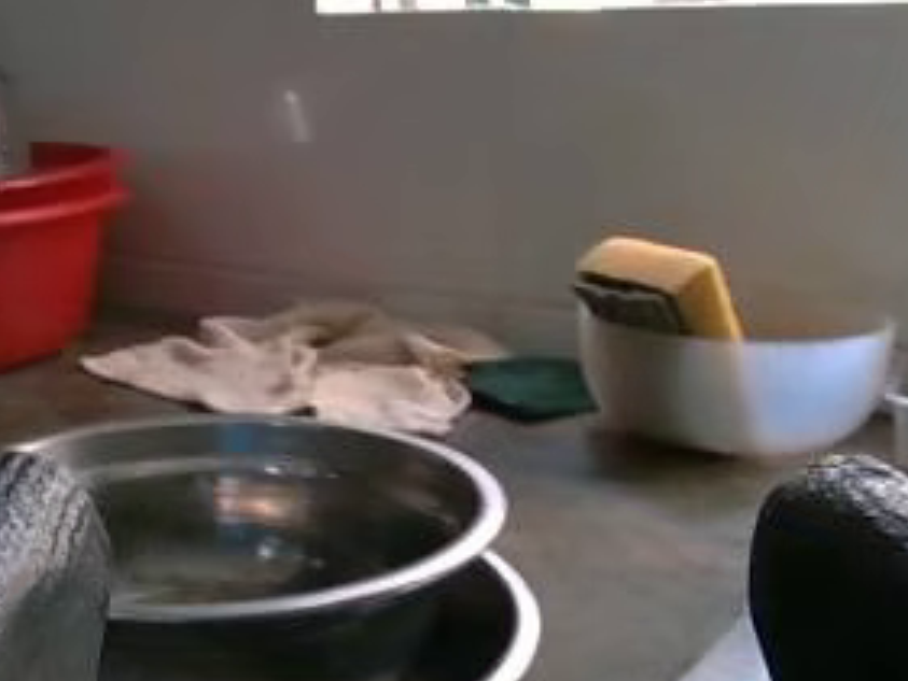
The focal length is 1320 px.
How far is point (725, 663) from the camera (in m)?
0.376
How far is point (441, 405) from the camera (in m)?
0.641
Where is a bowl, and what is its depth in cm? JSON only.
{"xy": [780, 392], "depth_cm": 53.2}
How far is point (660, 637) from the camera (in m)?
0.393
